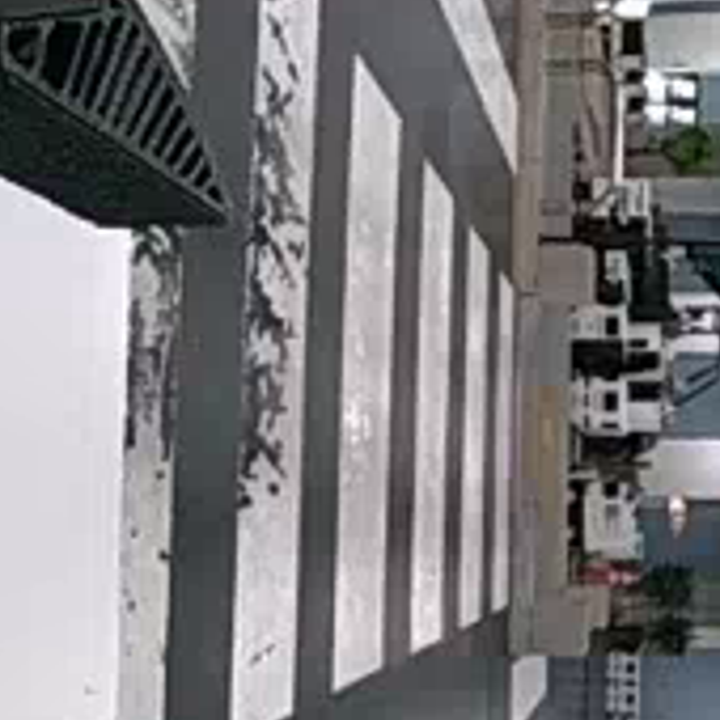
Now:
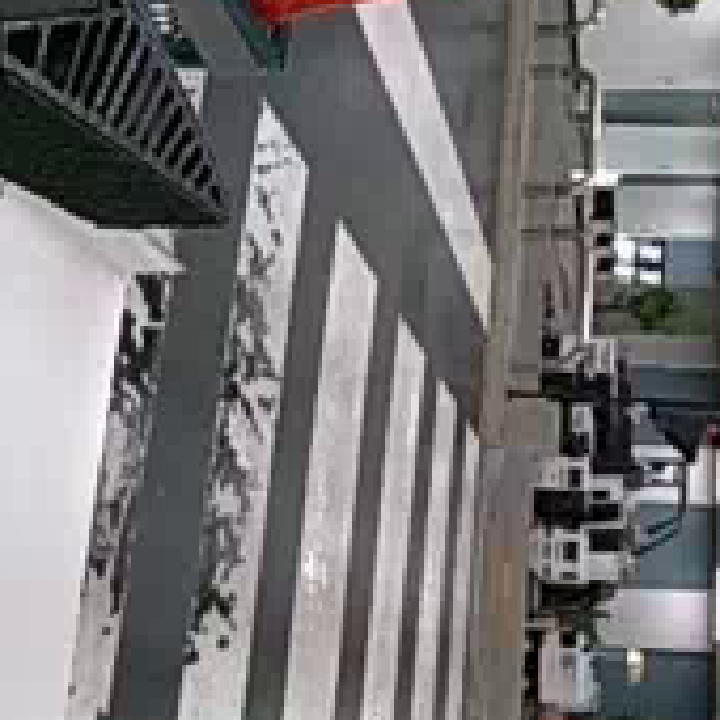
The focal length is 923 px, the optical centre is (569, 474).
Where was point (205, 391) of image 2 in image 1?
[234, 235]
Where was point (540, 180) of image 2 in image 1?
[563, 9]
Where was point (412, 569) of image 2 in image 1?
[453, 420]
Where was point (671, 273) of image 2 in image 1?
[705, 111]
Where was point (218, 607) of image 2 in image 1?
[265, 455]
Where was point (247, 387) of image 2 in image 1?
[275, 231]
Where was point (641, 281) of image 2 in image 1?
[674, 121]
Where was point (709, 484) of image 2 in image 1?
out of view
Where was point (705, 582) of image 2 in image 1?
out of view
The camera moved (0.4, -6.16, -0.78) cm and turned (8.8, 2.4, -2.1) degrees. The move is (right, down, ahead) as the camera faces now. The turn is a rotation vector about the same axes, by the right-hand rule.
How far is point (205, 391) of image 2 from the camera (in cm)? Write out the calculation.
Match in image 1: (234, 235)
Lens distortion: small
Corrected for the turn = (234, 235) rotated by (-8.8, -2.4, 2.1) degrees = (206, 367)
Shift in y = 367 - 391 = -24 px
Pixels from centre = 367 - 474 = -107 px
Depth = (focal length * move down - pixels from centre * move ahead) / shift = (923 * (-6.16) - (-107) * (-0.78)) / (-24) = (-5685.68 - 83.46) / (-24) = -5769.14 / (-24) = 240.4 cm
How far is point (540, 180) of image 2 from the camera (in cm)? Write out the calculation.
Match in image 1: (563, 9)
Lens distortion: small
Corrected for the turn = (563, 9) rotated by (-8.8, -2.4, 2.1) degrees = (539, 174)
Shift in y = 174 - 180 = -6 px, too small to triangulate
Depth ~ 775.9 cm
